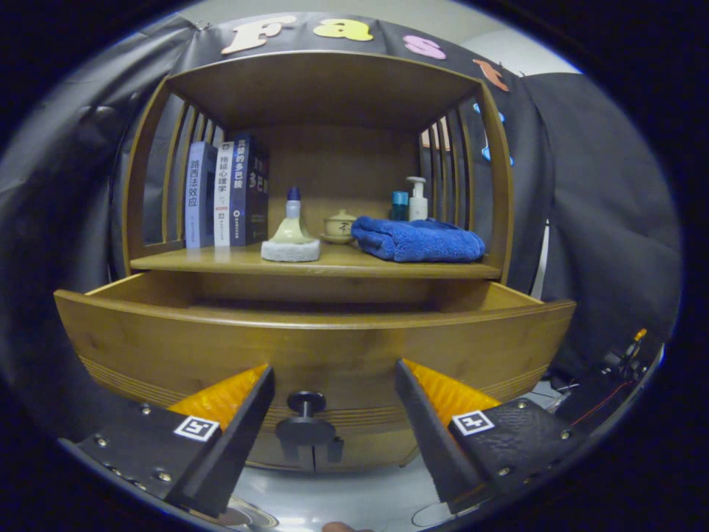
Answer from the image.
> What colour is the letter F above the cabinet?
Pale cream or peach
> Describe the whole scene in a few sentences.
A wide-angle view shows a wooden cabinet with an open shelf and a pulled-out drawer below it, set against black sheeting. The shelf holds several upright books, a brush-like item, a small lidded pot, a folded towel and a couple of bottles. Two dark gripper fingers with orange parts reach in from the bottom of the view.
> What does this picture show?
It shows a robot gripper in front of a wooden cabinet with an open drawer and a shelf of books and household items.
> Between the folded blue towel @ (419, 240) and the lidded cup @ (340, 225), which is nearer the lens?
The folded blue towel
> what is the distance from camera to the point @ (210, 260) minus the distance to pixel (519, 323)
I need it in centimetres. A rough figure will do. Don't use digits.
Eleven centimetres
